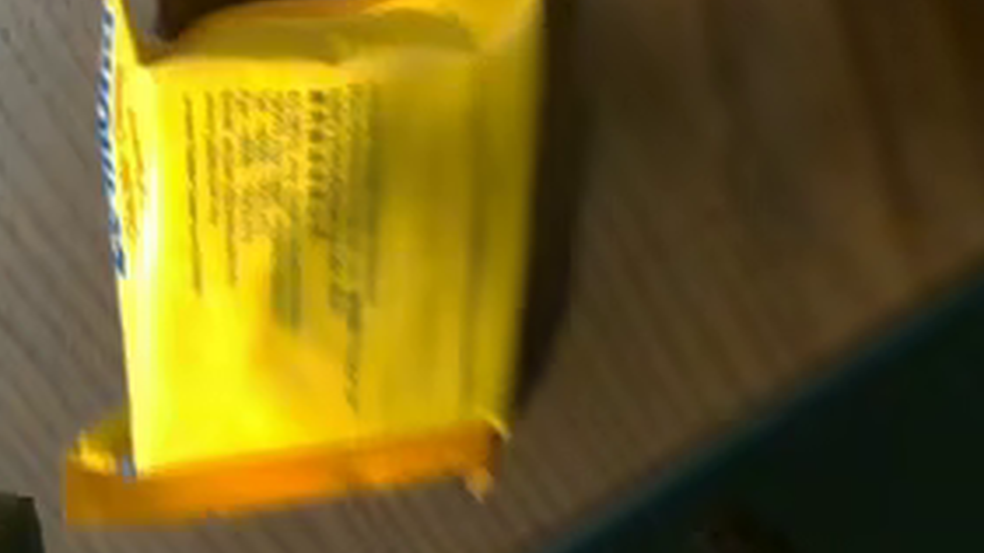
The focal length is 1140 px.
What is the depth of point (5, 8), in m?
0.15
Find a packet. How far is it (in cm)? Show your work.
Position in the image: (316, 229)
Edge pixels: (110, 207), (532, 241)
Size in the image = sqrt((532 - 110)^2 + (241 - 207)^2) = 423 px
True size: about 5.2 cm
Depth = focal length * true size / size in the image = 1140 * 5.2 / 423 = 14.0 cm
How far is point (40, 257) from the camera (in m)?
0.16
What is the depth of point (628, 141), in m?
0.16
